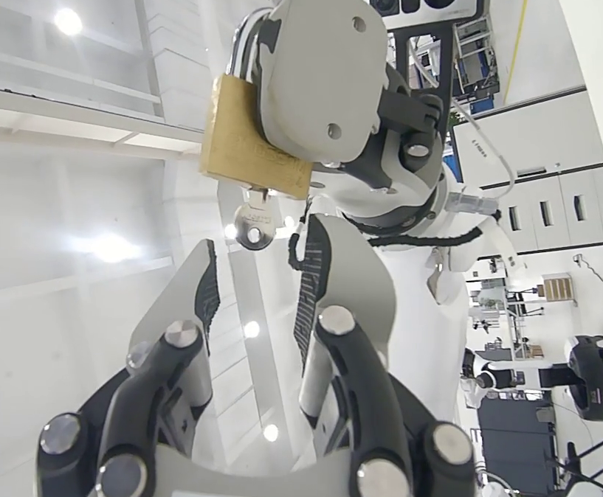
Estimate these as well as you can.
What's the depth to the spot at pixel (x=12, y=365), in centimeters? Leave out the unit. 337.0
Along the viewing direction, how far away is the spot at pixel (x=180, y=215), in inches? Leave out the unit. 182.1
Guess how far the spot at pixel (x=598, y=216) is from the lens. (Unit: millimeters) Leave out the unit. 1727
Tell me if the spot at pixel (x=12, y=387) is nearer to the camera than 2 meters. No
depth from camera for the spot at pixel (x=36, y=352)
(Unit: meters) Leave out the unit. 3.558
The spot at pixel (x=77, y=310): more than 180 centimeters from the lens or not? Yes
